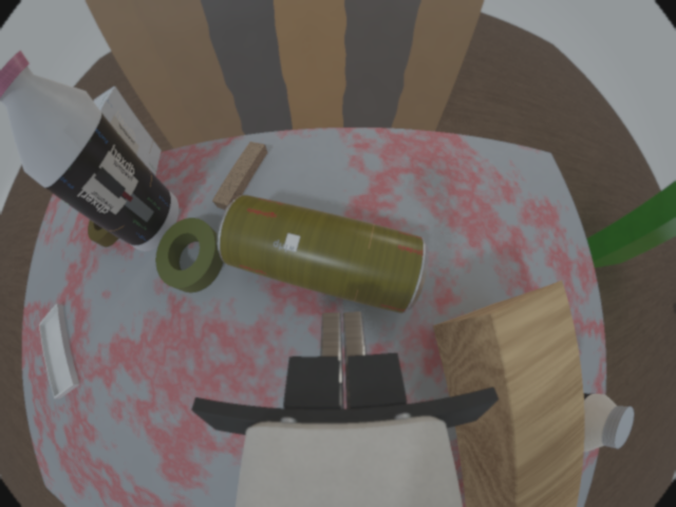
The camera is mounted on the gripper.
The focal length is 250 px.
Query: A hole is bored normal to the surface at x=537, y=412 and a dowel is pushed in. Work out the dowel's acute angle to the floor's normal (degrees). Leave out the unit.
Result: 0
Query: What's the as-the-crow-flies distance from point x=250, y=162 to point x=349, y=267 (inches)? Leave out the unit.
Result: 6
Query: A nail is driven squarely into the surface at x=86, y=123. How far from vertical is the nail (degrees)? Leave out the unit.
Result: 90
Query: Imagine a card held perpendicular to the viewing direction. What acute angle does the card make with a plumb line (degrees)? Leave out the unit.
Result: 71
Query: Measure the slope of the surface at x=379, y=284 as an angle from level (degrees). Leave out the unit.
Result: 40
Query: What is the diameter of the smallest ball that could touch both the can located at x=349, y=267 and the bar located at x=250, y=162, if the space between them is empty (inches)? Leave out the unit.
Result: 1
